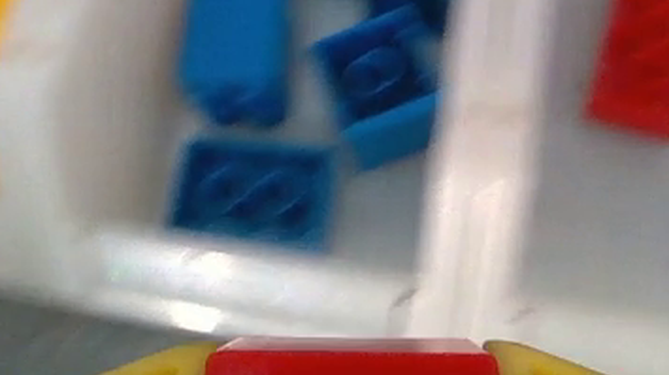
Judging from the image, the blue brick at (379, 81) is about 1.7 inches long.
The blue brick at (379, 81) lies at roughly 8.7 inches from the camera.
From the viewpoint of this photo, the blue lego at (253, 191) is 9.0 inches away.
